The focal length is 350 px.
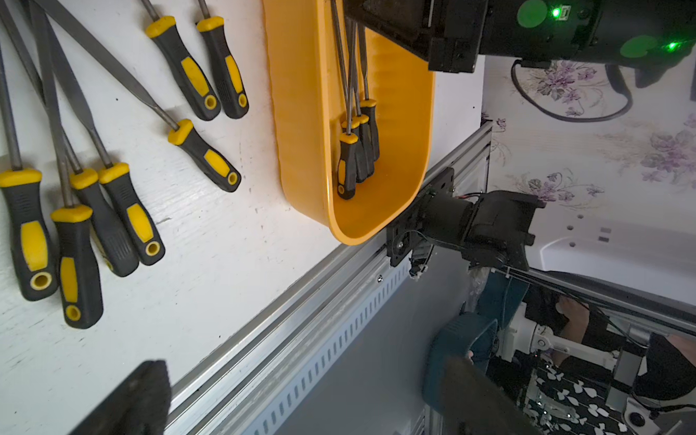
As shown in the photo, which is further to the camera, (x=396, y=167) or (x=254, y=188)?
(x=396, y=167)

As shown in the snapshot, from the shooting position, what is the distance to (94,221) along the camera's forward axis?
0.170 m

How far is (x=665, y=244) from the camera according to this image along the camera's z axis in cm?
40.1

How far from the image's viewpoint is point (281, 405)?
373mm

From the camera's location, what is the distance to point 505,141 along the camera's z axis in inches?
29.79

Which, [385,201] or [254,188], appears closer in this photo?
[254,188]

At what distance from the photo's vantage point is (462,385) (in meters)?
0.093

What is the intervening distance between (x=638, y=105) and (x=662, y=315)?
1.275 feet

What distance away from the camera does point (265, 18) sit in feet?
0.765

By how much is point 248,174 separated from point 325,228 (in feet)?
0.397

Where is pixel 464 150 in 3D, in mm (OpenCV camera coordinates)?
(203, -116, 644)

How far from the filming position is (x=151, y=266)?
0.715 feet

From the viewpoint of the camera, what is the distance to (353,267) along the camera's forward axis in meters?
0.426

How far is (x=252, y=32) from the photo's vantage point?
0.761ft

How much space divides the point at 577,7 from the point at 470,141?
46.7 centimetres

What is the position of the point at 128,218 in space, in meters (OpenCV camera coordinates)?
(-0.124, 0.000, 0.185)

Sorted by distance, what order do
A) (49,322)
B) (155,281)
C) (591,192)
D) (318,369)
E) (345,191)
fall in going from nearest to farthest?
1. (49,322)
2. (155,281)
3. (345,191)
4. (318,369)
5. (591,192)

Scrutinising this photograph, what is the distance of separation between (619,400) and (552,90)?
1.952ft

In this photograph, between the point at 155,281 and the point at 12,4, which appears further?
the point at 155,281

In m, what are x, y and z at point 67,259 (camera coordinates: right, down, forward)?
(-0.139, 0.020, 0.162)

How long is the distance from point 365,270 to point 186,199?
0.880 feet

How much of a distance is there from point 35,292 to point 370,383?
467 millimetres

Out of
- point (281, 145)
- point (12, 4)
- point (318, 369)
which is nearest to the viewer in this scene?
point (12, 4)
